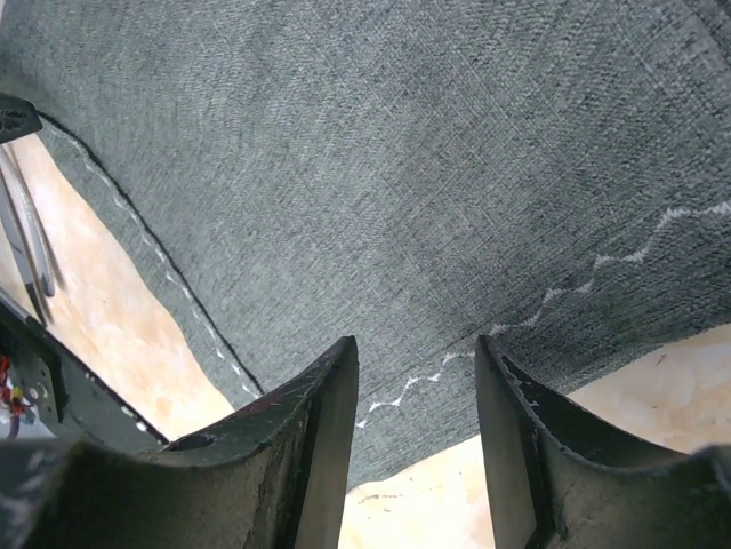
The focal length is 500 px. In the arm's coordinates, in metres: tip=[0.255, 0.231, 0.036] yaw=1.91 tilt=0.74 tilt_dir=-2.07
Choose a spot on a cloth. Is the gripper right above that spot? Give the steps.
Cloth: pixel (576, 177)
Going straight down, the gripper lands at: (447, 322)
Error right in the picture ≈ 0.039 m
Error up in the picture ≈ 0.052 m
Picture right, in the arm's axes = (cos(yaw), sin(yaw)) = (cos(1.91), sin(1.91)) = (-0.333, 0.943)
Picture up, in the arm's axes = (-sin(yaw), cos(yaw)) = (-0.943, -0.333)
Move = error right × picture right + error up × picture up = 0.039 × (-0.333, 0.943) + 0.052 × (-0.943, -0.333) = (-0.062, 0.019) m
New position = tip + move = (0.255, 0.231) + (-0.062, 0.019) = (0.193, 0.250) m
Distance to move = √((-0.062)² + 0.019²) = 0.065 m
Lined up (within 0.02 m)? 0.065 ≥ 0.02, so no
